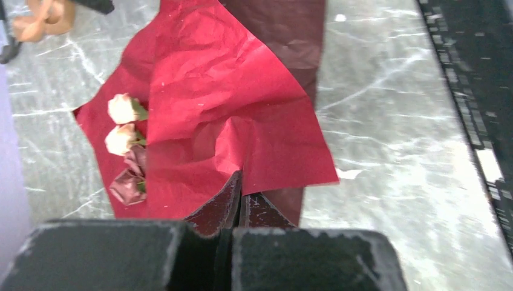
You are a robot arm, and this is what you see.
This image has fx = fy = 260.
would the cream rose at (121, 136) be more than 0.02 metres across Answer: yes
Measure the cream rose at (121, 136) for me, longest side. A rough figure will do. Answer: It measures roughly 5 centimetres.
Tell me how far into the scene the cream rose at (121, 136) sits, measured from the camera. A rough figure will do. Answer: About 36 centimetres.
